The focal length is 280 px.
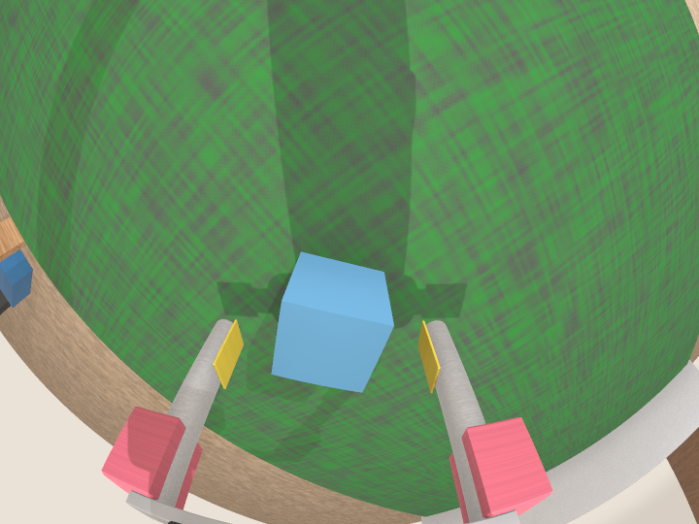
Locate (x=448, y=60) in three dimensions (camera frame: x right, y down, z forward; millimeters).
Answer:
(52, -105, 117)

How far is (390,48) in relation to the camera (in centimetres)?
11.5

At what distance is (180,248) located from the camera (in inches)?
6.60

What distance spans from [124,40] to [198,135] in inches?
3.87

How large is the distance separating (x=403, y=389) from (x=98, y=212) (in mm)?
288

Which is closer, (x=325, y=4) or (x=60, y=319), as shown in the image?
(x=325, y=4)

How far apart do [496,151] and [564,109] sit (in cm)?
6.0

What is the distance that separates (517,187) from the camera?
0.146 metres

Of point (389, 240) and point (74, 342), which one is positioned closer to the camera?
point (389, 240)

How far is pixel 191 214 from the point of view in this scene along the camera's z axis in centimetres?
15.7

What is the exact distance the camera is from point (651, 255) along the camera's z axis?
16.2cm

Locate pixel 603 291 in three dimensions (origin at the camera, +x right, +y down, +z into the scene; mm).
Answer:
(224, 26, 179)

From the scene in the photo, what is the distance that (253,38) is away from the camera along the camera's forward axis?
112mm

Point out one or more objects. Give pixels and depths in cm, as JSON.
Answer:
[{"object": "cube", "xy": [332, 323], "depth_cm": 12.6}]

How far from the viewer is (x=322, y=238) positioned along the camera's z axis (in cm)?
16.4

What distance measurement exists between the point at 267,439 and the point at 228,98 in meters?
0.328

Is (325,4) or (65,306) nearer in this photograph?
(325,4)

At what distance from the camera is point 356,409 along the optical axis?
23.8 cm
